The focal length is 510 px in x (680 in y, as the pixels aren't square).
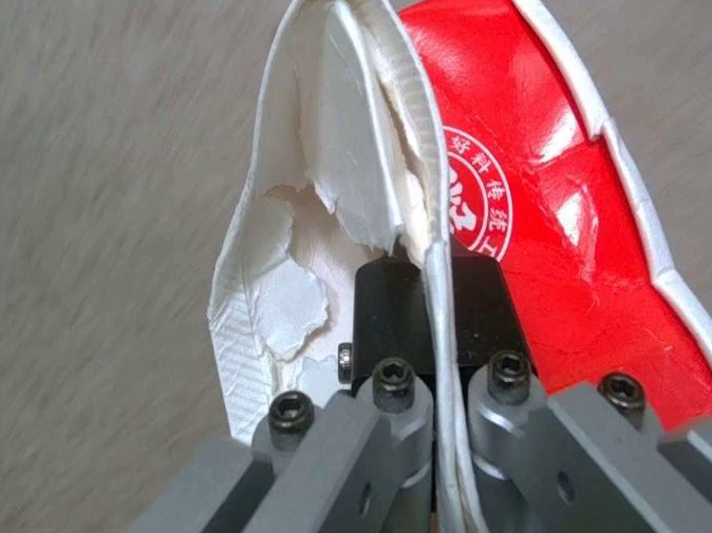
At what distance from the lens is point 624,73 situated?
26.1cm

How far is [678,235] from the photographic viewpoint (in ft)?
0.76

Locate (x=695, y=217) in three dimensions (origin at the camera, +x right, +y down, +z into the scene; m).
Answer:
(0.163, -0.017, 0.238)

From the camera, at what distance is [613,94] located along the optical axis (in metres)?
0.26

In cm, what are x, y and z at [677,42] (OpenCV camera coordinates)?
(18.0, -9.4, 27.5)

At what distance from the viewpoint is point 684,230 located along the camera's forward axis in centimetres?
23.4

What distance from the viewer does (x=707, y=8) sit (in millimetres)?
287

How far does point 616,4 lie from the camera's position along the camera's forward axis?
27.8 cm

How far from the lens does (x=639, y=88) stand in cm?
25.9

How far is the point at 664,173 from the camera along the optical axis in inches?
9.59
